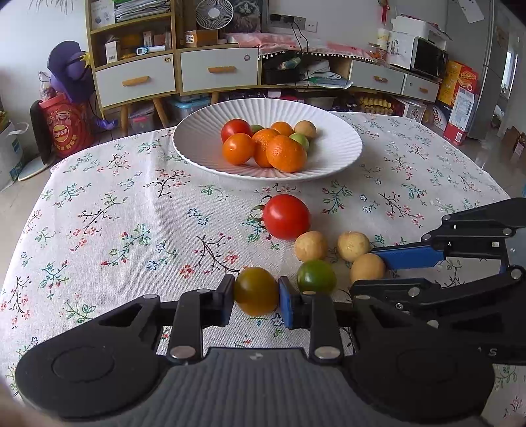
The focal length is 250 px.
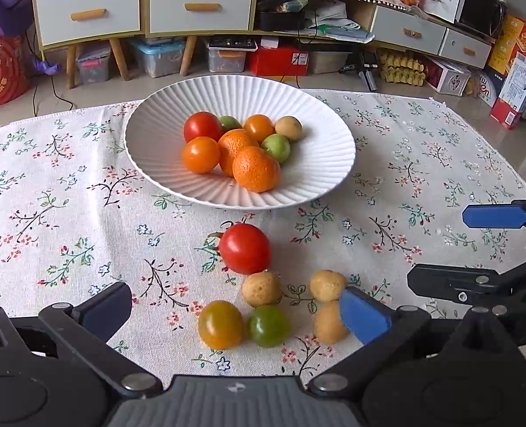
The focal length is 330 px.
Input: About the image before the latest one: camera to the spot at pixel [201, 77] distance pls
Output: Somewhere near 92.7 centimeters.
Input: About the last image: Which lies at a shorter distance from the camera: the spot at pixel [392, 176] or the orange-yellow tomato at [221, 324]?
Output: The orange-yellow tomato at [221, 324] is nearer the lens.
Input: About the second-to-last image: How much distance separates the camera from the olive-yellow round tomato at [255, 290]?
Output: Its depth is about 14.2 centimeters.
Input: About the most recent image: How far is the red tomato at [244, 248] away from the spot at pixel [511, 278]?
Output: roughly 15.8 centimeters
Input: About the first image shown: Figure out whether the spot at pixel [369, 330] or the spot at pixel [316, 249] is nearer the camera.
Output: It's the spot at pixel [369, 330].
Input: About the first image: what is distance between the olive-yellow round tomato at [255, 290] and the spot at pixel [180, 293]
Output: Just about 5.5 centimeters.
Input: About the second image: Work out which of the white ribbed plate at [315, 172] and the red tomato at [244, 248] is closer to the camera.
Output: It looks like the red tomato is nearer.
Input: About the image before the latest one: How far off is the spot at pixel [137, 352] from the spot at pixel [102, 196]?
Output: Somewhere around 23.0 centimeters.
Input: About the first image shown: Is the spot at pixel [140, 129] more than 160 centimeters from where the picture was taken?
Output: No
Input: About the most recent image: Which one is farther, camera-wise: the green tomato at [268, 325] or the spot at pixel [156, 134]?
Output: That would be the spot at pixel [156, 134].
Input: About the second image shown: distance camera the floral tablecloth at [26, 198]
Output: The camera is 24.0 centimeters from the floral tablecloth at [26, 198].
